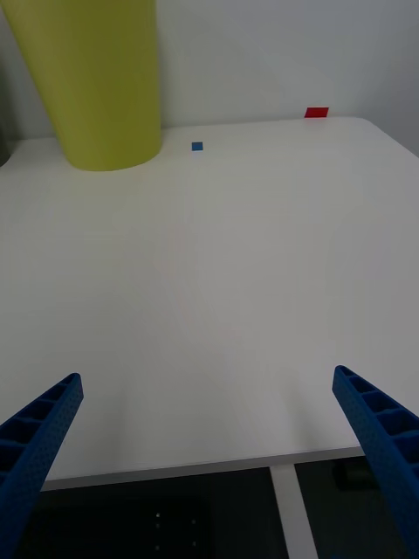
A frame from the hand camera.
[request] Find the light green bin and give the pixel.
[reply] [92, 83]
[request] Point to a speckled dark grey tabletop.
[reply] no speckled dark grey tabletop in this image
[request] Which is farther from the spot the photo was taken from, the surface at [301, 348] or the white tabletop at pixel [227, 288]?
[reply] the white tabletop at pixel [227, 288]
